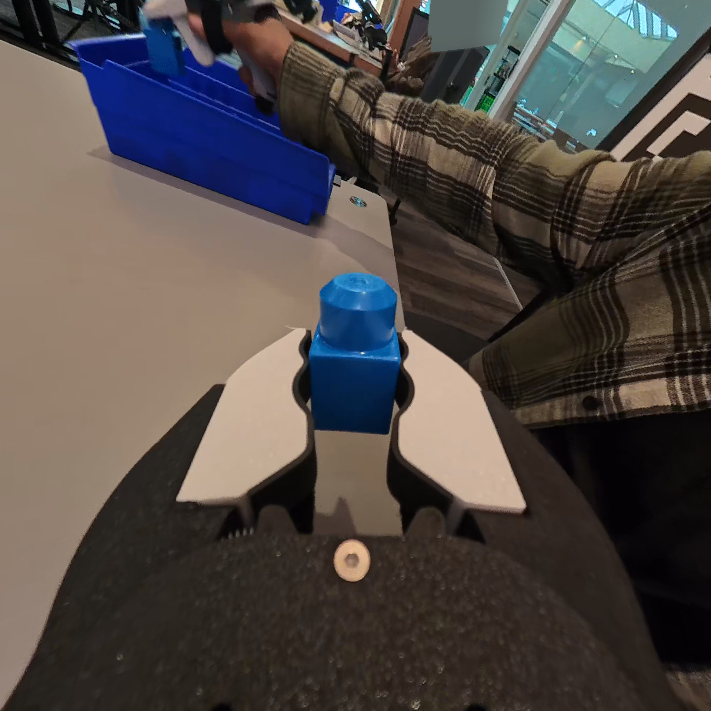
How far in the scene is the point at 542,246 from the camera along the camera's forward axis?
344mm

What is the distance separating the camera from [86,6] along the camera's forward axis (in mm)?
1913

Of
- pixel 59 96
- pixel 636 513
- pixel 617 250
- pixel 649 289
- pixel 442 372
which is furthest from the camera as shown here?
pixel 59 96

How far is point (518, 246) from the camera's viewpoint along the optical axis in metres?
0.365

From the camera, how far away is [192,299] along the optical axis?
0.951 ft

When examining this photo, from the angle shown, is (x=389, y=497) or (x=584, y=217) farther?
(x=584, y=217)

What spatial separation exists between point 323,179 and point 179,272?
8.71 inches

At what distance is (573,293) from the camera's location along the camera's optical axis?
315 millimetres

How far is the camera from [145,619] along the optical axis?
4.3cm

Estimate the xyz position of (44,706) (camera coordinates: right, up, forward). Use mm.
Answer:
(-40, -45, 38)

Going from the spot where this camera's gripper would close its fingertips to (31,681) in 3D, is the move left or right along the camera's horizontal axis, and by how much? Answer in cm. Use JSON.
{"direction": "left", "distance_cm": 4.3}

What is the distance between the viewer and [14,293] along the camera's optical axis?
9.13 inches

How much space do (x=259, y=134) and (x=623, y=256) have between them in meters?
0.421

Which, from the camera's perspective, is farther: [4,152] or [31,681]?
[4,152]

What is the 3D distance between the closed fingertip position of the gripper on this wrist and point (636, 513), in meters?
0.231

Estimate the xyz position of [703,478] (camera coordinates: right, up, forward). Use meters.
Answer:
(0.212, -0.075, 0.182)

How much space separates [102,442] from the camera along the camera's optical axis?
193 millimetres

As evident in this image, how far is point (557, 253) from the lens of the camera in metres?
0.340

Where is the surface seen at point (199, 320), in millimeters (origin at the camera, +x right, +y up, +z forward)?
(-146, 32, 278)

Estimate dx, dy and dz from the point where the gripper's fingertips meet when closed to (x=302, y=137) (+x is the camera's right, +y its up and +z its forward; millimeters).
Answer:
(-68, 272, 242)

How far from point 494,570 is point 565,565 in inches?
0.60

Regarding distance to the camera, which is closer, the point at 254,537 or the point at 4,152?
the point at 254,537

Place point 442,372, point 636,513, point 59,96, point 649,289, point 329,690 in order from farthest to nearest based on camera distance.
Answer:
point 59,96 → point 649,289 → point 636,513 → point 442,372 → point 329,690

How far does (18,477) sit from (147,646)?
20.9cm

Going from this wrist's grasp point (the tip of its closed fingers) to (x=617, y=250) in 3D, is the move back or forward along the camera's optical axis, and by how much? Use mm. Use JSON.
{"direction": "forward", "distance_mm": 160}

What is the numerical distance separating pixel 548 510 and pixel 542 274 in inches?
15.48

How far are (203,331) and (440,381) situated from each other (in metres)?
0.245
